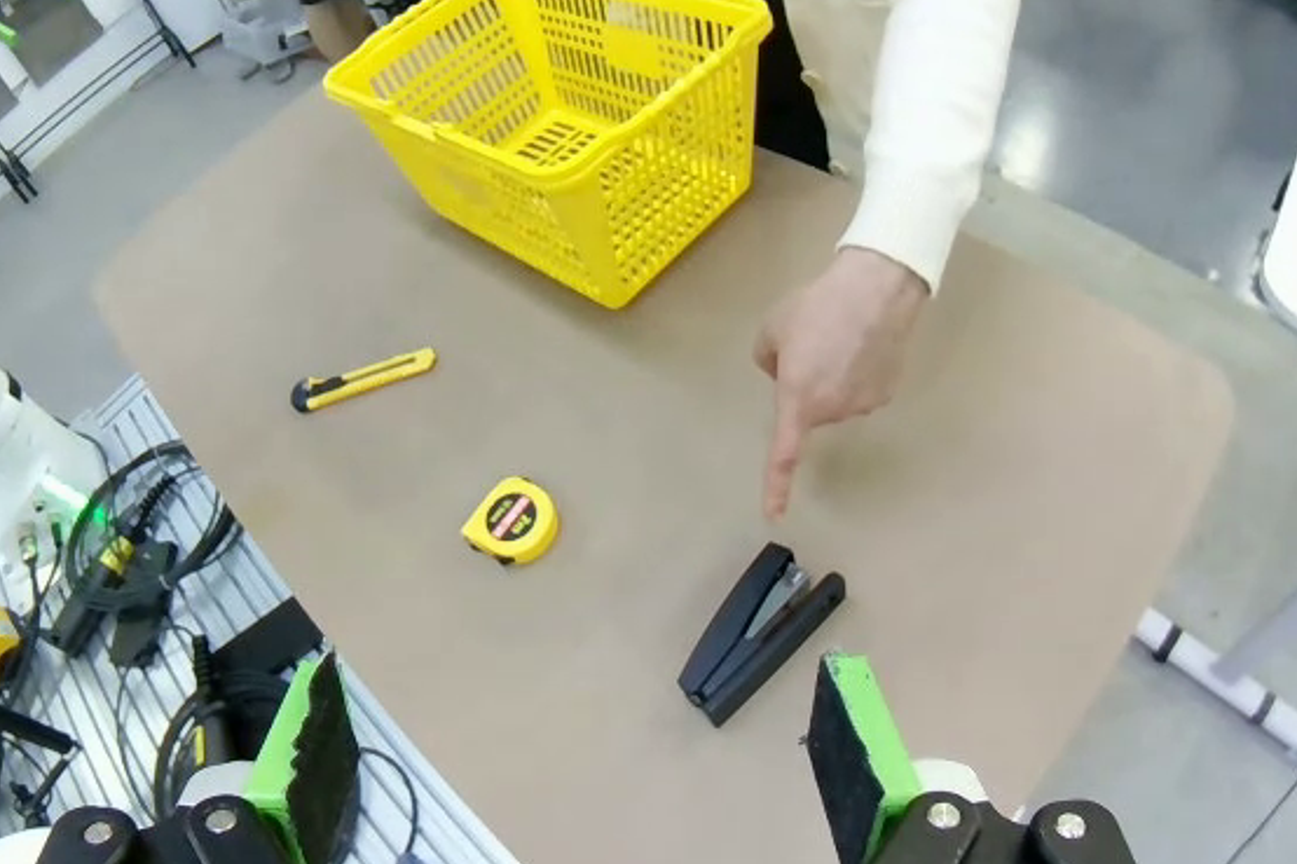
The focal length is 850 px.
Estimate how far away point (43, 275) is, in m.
3.050
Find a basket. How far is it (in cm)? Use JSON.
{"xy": [563, 104], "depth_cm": 89.1}
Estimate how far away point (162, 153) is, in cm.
329.2
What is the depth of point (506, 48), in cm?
84.2
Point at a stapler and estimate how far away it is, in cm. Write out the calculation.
Pixel: (776, 602)
Edge pixels: (725, 599), (786, 658)
Span in pixels = √((786 − 725)² + (658 − 599)²) = 85 px
Real span ≈ 5.3 cm
Depth = focal length × real span / span in pixels = 850 × 5.3 / 85 = 53.0 cm
